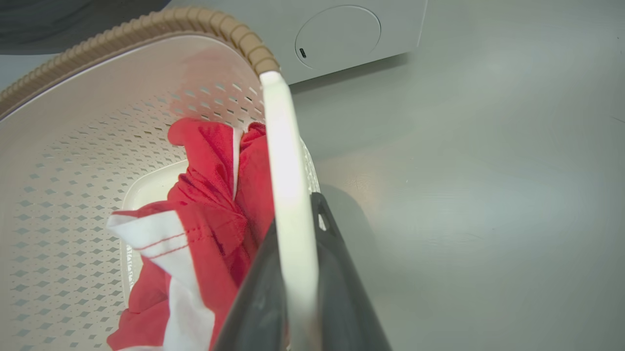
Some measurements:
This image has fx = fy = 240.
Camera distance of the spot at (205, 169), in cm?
About 15.7 centimeters.

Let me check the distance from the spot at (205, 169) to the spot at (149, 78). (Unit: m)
About 0.067 meters.

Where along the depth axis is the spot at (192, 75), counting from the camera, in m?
About 0.148 meters.

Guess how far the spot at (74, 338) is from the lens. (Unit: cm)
About 19.7 centimeters.

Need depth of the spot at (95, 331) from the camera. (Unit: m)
About 0.211 meters.

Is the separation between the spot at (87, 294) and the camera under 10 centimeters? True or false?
False.

